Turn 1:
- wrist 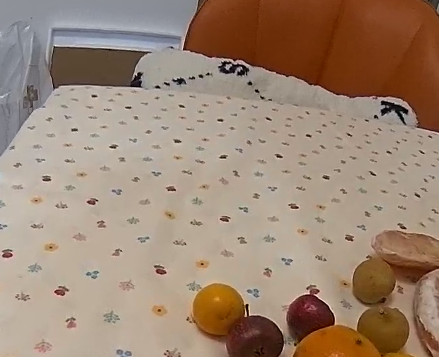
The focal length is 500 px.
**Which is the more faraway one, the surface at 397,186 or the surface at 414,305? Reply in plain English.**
Out of the surface at 397,186 and the surface at 414,305, the one further from the camera is the surface at 397,186.

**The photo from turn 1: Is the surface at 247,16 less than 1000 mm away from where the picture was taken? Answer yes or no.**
Yes

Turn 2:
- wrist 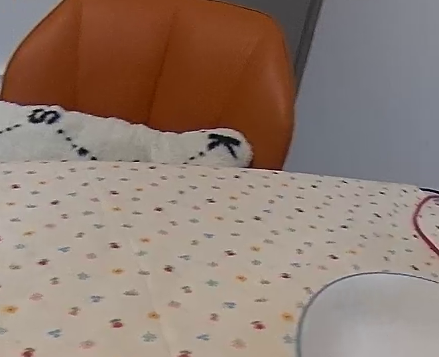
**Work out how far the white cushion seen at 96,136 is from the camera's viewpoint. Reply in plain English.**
The distance from the camera to the white cushion seen at 96,136 is 717 mm.

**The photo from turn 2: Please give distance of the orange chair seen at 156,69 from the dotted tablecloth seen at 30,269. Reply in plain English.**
The straight-line distance between the orange chair seen at 156,69 and the dotted tablecloth seen at 30,269 is 561 mm.

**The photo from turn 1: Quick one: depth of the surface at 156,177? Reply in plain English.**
The estimated depth of the surface at 156,177 from the camera is 362 mm.

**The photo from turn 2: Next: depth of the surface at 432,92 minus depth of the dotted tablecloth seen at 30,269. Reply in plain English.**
The offset in depth of the surface at 432,92 relative to the dotted tablecloth seen at 30,269 is 917 mm.

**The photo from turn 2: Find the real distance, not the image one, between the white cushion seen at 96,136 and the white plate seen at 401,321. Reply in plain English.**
The direct distance between the white cushion seen at 96,136 and the white plate seen at 401,321 works out to 534 mm.

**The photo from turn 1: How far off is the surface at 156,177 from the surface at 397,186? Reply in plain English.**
A straight line from the surface at 397,186 to the surface at 156,177 would be 216 mm long.

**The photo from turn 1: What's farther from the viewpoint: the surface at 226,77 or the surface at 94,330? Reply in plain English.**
Looking at the surface at 226,77 and the surface at 94,330, the one further back is the surface at 226,77.

